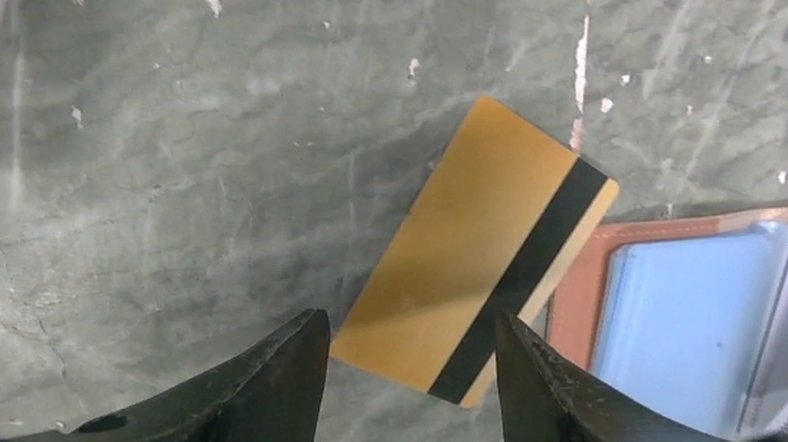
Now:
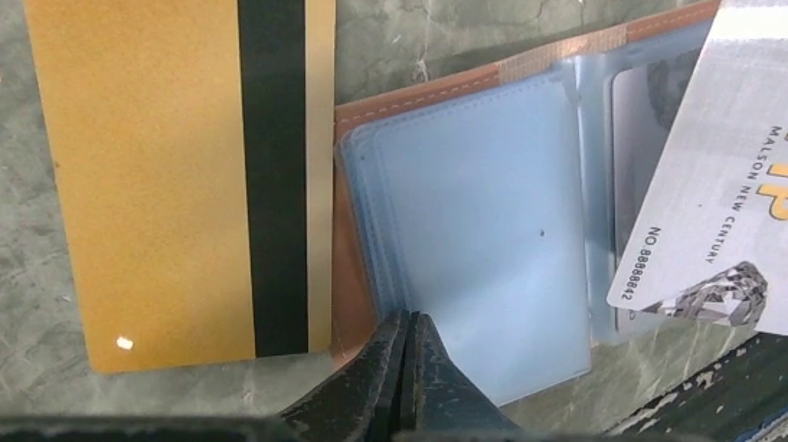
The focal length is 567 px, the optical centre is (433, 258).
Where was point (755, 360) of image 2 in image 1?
out of view
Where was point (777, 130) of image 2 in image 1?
out of view
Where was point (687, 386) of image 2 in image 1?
out of view
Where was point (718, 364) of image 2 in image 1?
out of view
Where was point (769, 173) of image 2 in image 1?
out of view
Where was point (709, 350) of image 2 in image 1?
out of view
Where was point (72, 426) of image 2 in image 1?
on the gripper
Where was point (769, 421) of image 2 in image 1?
out of view
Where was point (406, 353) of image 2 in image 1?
on the gripper
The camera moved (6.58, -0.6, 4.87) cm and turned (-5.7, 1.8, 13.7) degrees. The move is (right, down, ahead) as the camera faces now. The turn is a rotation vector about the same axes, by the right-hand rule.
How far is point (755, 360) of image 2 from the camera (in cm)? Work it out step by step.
Match in image 1: out of view, so can't triangulate
Depth by eye: about 25.6 cm
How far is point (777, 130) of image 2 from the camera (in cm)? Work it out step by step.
Match in image 1: out of view, so can't triangulate
Depth by eye: about 12.1 cm
